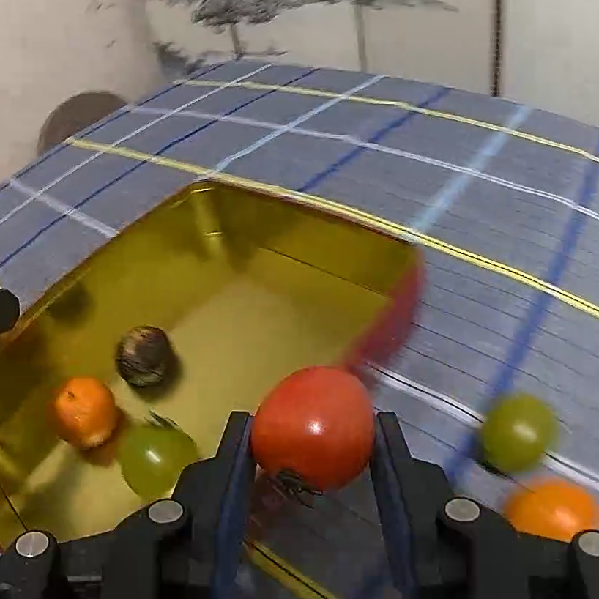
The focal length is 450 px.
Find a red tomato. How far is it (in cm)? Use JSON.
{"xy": [314, 428], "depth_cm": 10.0}
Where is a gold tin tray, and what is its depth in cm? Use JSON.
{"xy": [36, 327], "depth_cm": 23.6}
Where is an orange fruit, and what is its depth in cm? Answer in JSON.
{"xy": [553, 509], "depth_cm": 14.0}
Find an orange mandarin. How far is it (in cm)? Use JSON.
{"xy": [85, 411], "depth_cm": 20.3}
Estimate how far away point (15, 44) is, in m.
1.168
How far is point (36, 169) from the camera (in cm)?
51.1
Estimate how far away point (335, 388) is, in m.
0.108
